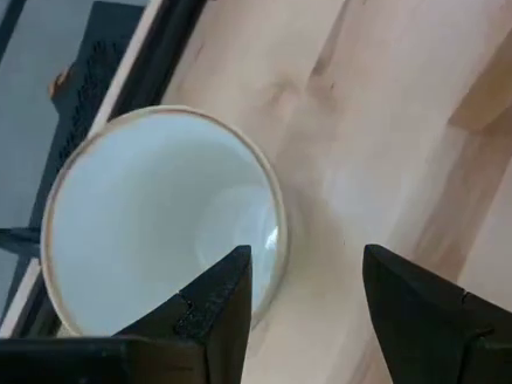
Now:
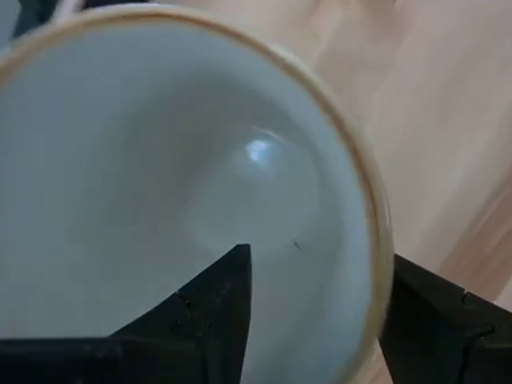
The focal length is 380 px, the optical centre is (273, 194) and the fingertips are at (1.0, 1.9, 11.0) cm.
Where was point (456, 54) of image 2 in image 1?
[384, 123]
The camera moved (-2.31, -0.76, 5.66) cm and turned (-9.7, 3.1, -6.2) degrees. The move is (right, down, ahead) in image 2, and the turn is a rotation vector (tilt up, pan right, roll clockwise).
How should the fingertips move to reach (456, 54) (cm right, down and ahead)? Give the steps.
In image 1: (384, 123)
Lens distortion: small
Corrected for the turn = (384, 123) rotated by (9.7, -3.1, 6.2) degrees = (377, 67)
Parallax in x = 377 − 456 = -79 px
Pixels from centre = 377 − 273 = 104 px
Depth = (focal length × move right − pixels from centre × move ahead) ÷ parallax = (380 × (-2.31) − 104 × 5.66) ÷ (-79) = (-877.8 − 588.64) ÷ (-79) = -1466.44 ÷ (-79) = 18.6 cm
Right of the camera ≈ 9.1 cm
Down from the camera ≈ -6.9 cm
Offset = (right, down, depth) − fingertips = (9.1, -6.9, 18.6) − (1.0, 1.9, 11.0) = (8.1, -8.8, 7.6) cm
Would closing now pinch that exact spot? no
